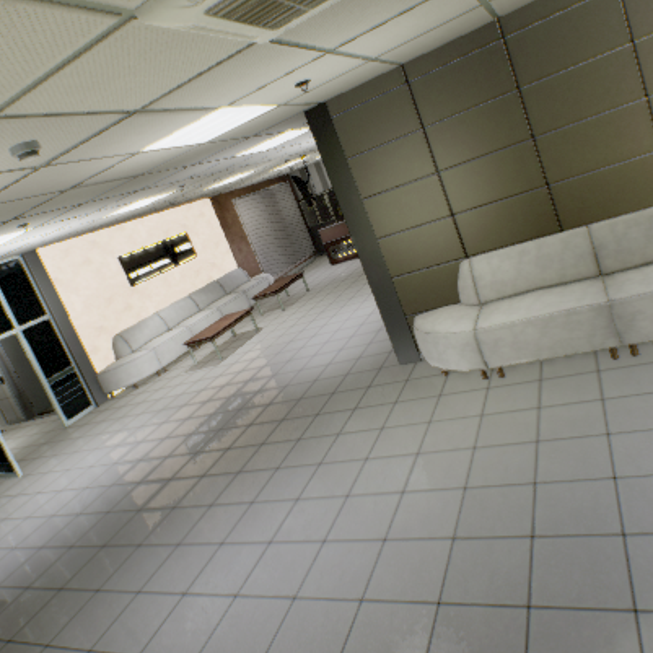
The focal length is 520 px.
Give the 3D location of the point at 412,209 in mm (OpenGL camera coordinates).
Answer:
(978, 1354, -5807)

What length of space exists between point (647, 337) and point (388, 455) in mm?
2504

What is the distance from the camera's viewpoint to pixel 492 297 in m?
5.59

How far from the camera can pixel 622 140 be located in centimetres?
478

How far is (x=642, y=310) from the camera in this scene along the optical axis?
4512 mm

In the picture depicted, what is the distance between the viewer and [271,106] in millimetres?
4770

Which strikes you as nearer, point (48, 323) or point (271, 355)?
point (271, 355)

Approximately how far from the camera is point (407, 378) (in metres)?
6.17

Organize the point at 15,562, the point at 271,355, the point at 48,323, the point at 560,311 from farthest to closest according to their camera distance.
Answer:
the point at 48,323
the point at 271,355
the point at 15,562
the point at 560,311

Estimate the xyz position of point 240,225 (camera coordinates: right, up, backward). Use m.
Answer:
(-2.67, 3.19, -15.88)

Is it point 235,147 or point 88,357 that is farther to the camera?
point 88,357

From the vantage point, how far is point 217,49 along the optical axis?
8.62ft

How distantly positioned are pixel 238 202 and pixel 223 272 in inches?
100

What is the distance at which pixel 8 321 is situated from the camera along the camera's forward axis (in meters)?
9.40

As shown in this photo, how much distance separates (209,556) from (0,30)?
397cm

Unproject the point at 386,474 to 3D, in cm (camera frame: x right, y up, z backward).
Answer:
(51, -122, -453)

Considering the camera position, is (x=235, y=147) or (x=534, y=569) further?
(x=235, y=147)

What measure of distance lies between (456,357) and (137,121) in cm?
370

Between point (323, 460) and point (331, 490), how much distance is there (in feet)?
1.85

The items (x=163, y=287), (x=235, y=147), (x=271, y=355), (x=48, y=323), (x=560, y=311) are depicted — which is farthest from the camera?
(x=163, y=287)

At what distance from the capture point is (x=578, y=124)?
4861 millimetres

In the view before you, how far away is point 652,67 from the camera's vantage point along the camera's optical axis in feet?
14.7

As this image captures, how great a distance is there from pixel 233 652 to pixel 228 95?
3.71m
